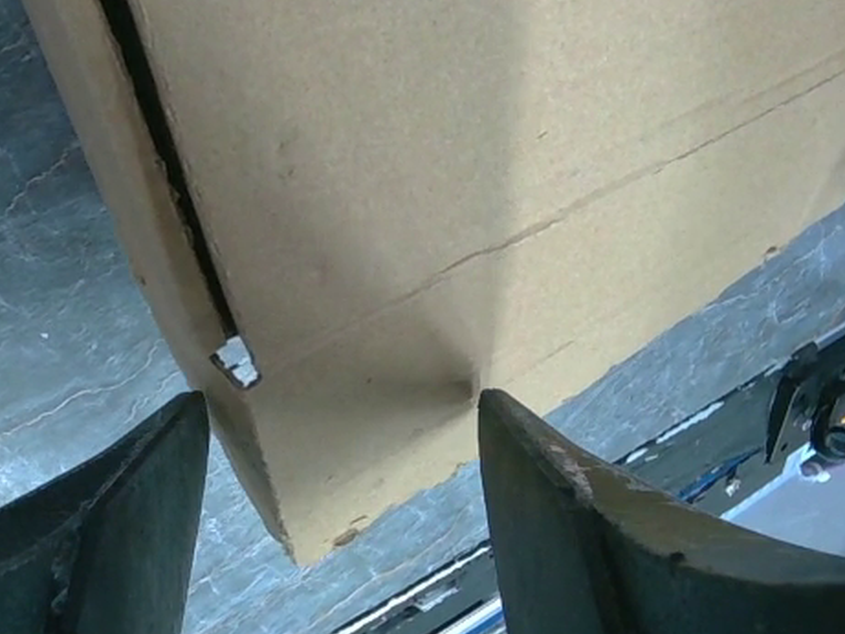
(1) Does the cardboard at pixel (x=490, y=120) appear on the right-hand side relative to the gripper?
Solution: Yes.
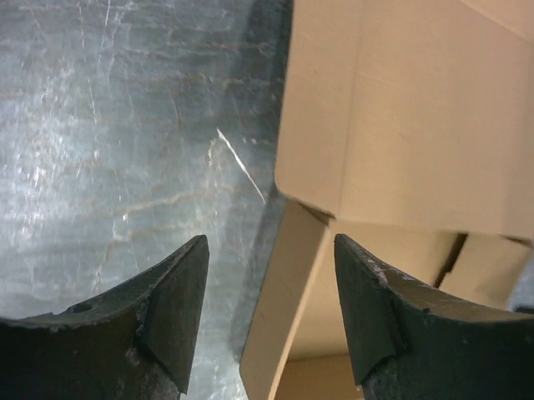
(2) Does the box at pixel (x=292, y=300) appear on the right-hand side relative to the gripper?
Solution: Yes.
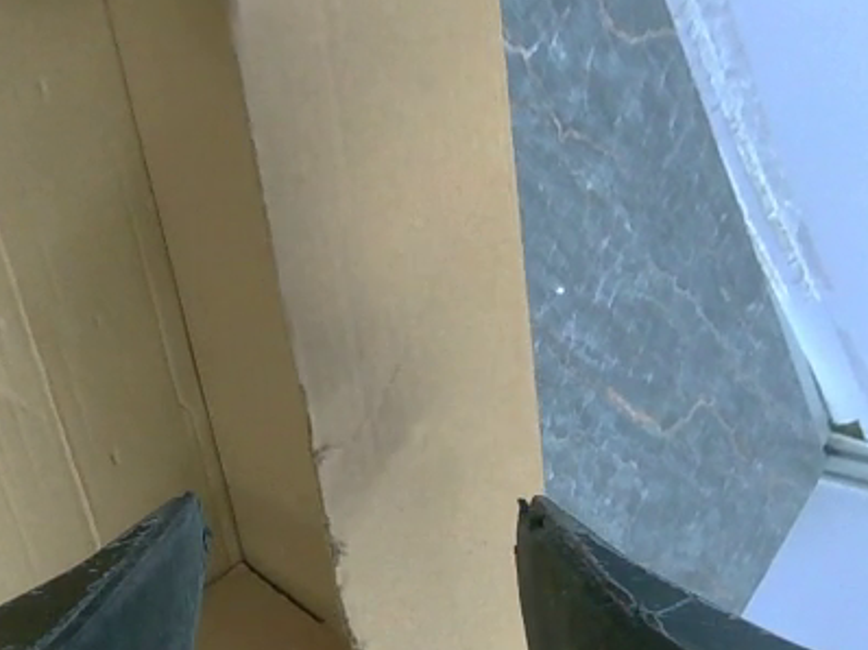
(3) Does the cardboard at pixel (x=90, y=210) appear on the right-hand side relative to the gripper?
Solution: No.
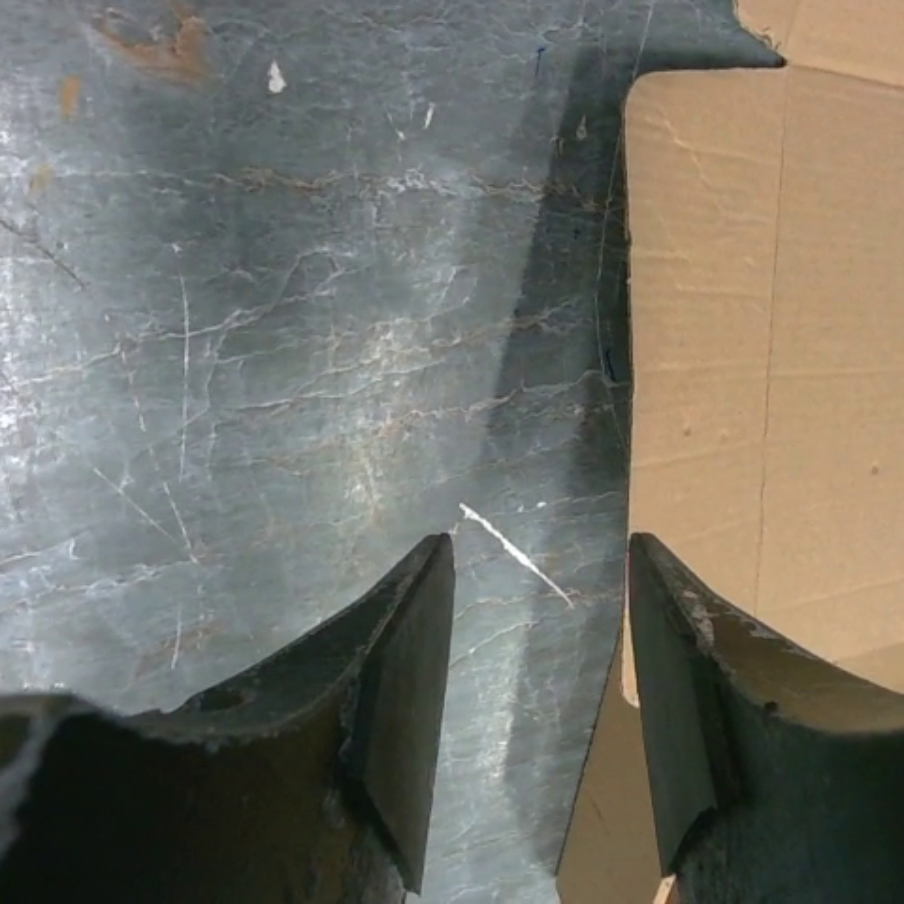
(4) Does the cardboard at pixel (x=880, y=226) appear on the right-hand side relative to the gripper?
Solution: Yes.
